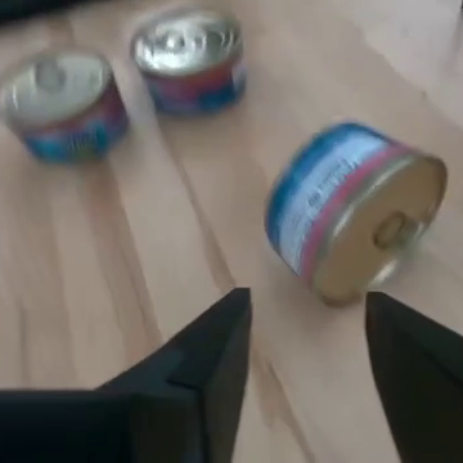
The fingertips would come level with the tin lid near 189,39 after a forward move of 10 inches.
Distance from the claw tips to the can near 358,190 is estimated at 3 inches.
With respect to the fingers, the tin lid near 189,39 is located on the left.
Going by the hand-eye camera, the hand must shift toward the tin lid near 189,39 up.
